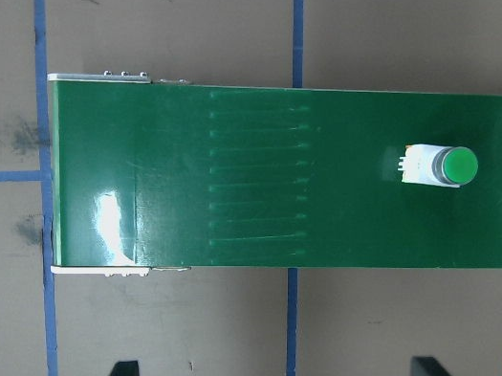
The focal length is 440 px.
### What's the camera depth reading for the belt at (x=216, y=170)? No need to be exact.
366 mm

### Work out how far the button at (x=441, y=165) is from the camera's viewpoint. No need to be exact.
332 mm

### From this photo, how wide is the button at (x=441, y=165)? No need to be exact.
31 mm

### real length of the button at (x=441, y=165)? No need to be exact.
63 mm

